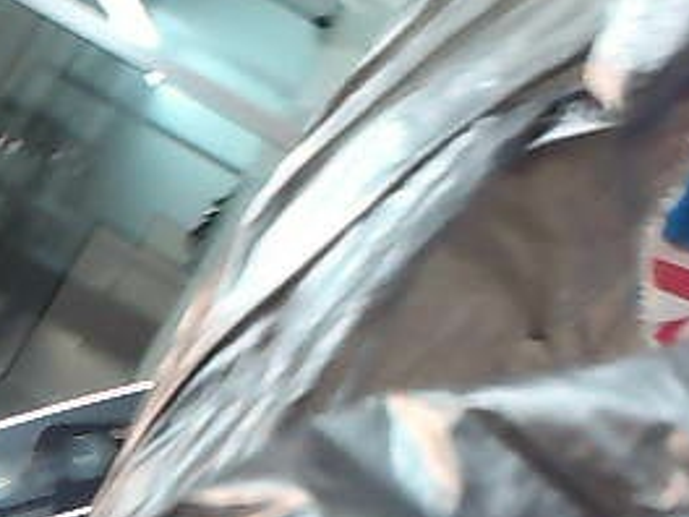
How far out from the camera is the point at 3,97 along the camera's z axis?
348.0cm

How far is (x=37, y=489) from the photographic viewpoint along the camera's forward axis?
267mm

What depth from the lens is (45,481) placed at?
0.268 metres

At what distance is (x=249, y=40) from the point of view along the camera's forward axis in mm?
3092

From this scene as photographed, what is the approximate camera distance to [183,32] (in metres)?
3.149

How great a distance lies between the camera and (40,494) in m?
0.266
